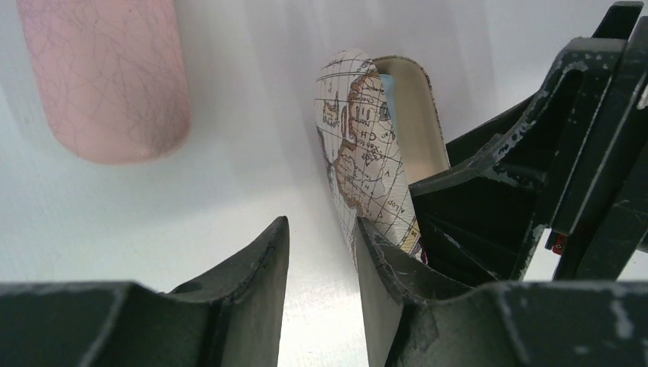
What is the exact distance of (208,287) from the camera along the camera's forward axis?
0.073m

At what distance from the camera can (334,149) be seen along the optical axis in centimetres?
15.0

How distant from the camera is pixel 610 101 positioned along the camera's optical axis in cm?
7.8

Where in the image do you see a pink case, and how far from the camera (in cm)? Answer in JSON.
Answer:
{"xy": [106, 76], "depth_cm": 14.4}

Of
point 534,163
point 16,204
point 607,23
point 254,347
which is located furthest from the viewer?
point 16,204

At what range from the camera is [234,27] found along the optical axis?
0.621 ft

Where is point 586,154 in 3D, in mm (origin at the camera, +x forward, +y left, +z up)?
(86, -68, 9)

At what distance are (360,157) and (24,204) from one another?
0.175m

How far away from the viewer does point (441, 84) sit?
225mm

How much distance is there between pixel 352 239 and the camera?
16.1cm

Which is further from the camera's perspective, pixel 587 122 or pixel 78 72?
pixel 78 72

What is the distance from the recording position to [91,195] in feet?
0.579

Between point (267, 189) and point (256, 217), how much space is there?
0.061 ft

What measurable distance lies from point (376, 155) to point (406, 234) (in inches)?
1.43

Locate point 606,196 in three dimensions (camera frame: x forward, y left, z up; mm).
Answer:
(100, -85, -3)

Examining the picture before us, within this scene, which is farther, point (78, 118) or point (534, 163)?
point (78, 118)

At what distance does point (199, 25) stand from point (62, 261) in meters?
0.149

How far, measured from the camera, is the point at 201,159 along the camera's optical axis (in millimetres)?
190
